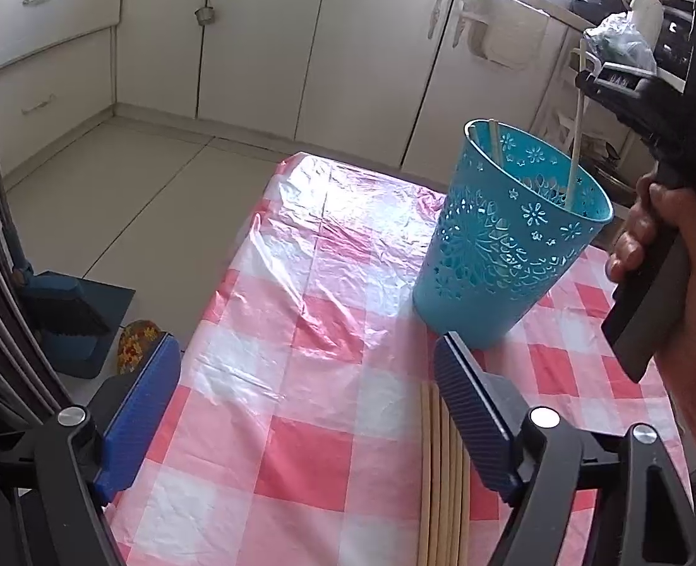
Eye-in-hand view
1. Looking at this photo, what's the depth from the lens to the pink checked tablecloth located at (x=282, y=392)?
about 10.1 in
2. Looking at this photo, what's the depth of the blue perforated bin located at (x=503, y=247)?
about 9.8 in
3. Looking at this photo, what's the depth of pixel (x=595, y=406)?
about 12.3 in
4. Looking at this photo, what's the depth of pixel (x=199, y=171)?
about 44.4 in
